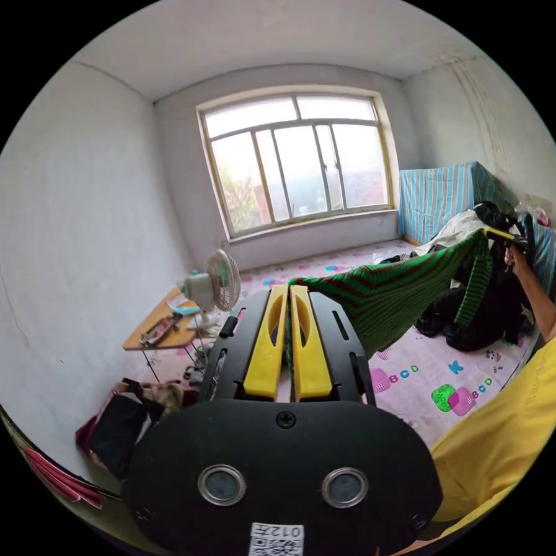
| camera range to the spot at x=265, y=211 (m) | 2.20 |
| shallower of the spot at x=313, y=382 and the spot at x=387, y=197 | spot at x=313, y=382 |
| distance camera to the spot at x=258, y=269 (m) | 2.27 |
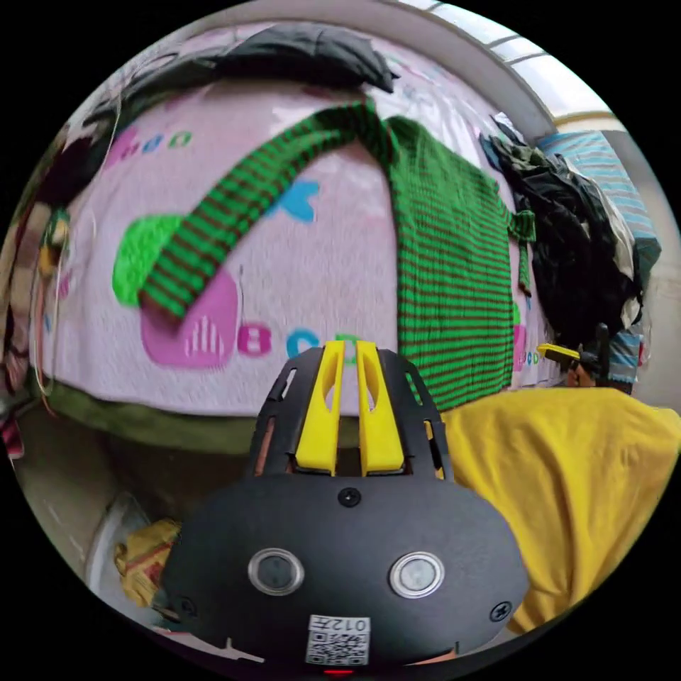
| camera range to the spot at x=413, y=282 (m) | 0.26 |
| shallower of the spot at x=351, y=324 and the spot at x=472, y=229 | spot at x=351, y=324 |
| distance camera to the spot at x=191, y=438 (m) | 0.19 |
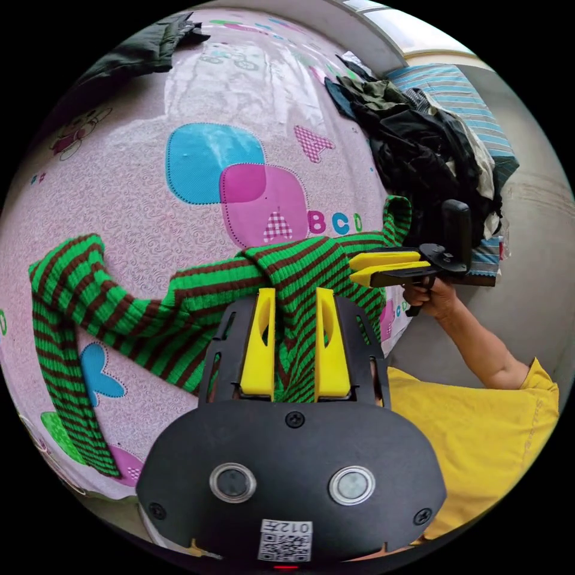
| camera range to the spot at x=334, y=231 (m) | 0.28 |
| shallower of the spot at x=332, y=166 and the spot at x=189, y=209 | spot at x=189, y=209 |
| distance camera to the spot at x=193, y=401 (m) | 0.17 |
